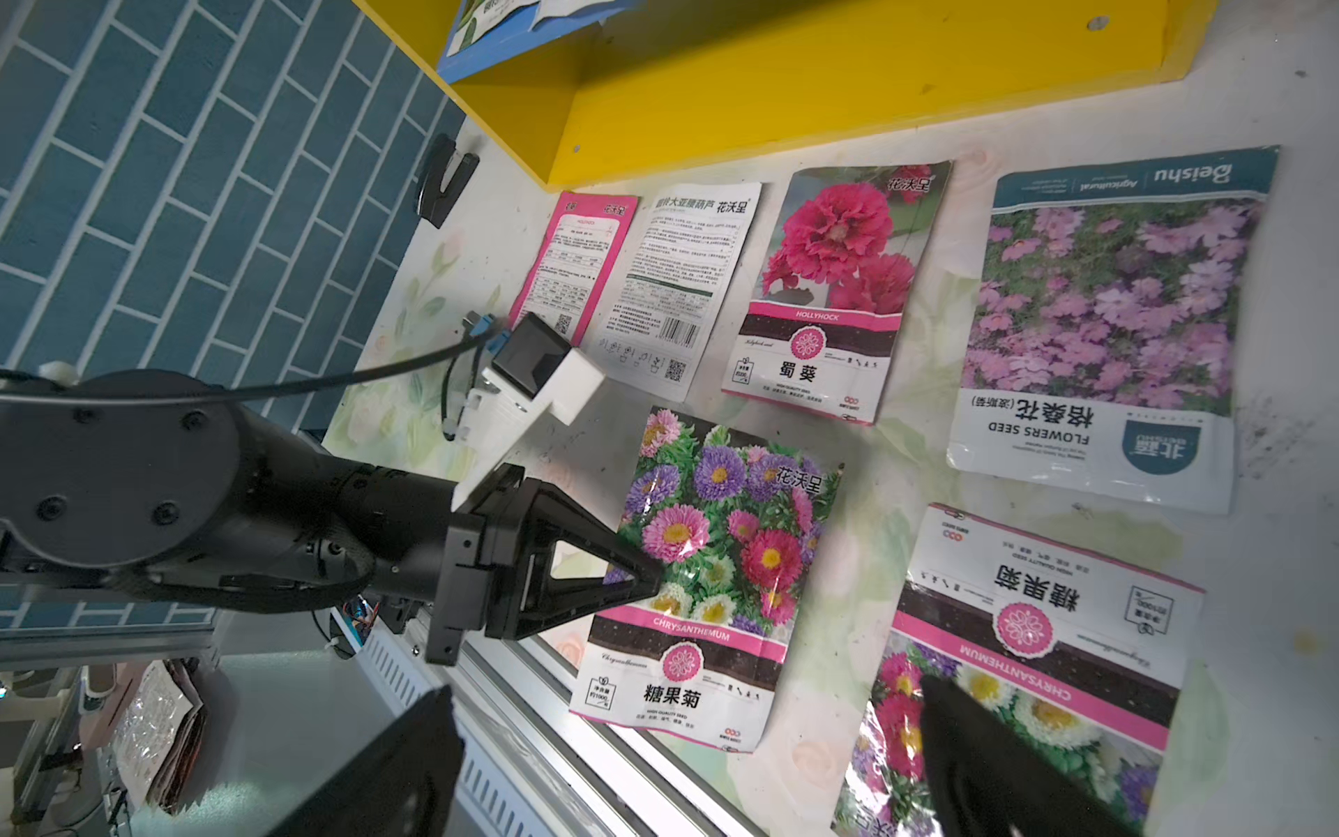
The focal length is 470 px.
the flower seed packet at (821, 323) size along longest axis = 6.7 inches
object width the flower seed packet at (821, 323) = 4.1 inches
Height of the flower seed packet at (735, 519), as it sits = 3.8 inches
